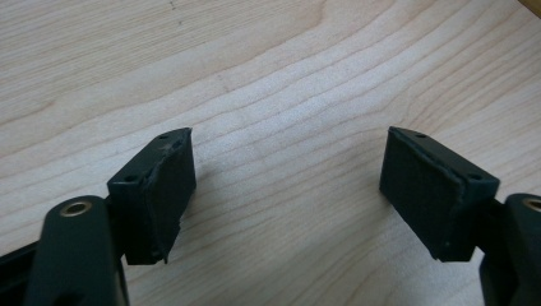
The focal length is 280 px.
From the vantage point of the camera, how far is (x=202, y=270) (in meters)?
0.092

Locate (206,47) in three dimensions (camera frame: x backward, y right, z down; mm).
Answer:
(-128, -29, -48)

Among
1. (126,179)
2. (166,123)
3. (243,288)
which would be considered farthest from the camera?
(166,123)

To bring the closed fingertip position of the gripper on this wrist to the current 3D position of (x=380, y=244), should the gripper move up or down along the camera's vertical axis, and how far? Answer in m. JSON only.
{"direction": "down", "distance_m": 0.025}

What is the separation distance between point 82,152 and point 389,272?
0.398ft

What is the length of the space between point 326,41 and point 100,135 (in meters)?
0.107

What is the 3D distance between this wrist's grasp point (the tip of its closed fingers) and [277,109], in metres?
0.026

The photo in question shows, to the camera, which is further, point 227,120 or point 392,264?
point 227,120

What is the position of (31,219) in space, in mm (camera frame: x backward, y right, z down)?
(-97, -84, 24)

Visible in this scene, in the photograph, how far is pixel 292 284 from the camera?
0.090 meters

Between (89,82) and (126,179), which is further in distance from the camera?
(89,82)

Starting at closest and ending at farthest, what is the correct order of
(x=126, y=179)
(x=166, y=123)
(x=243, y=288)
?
1. (x=126, y=179)
2. (x=243, y=288)
3. (x=166, y=123)

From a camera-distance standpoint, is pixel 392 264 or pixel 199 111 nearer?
pixel 392 264

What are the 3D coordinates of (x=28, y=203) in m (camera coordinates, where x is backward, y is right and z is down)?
(-0.099, -0.087, 0.018)

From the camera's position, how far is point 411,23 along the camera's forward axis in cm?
13.5

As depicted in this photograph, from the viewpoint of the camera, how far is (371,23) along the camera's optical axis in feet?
0.442

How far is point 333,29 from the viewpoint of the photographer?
0.436ft

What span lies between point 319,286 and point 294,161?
44mm

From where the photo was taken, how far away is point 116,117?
11.3 centimetres

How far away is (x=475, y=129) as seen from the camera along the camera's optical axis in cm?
11.3

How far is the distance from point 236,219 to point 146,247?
0.036m

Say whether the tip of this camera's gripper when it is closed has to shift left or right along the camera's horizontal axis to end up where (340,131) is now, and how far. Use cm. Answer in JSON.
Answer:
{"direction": "right", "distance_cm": 1.8}

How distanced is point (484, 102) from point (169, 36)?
14.4 cm

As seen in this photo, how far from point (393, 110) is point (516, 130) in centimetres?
5.0

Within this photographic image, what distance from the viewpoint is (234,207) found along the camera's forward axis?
100mm

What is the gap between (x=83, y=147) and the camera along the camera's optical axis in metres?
0.108

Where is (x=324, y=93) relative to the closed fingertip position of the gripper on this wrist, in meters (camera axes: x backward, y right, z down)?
(-0.006, 0.013, -0.032)
